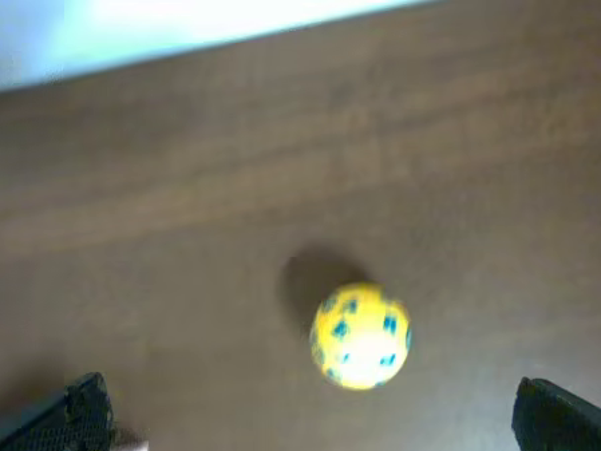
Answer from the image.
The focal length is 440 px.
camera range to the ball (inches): 11
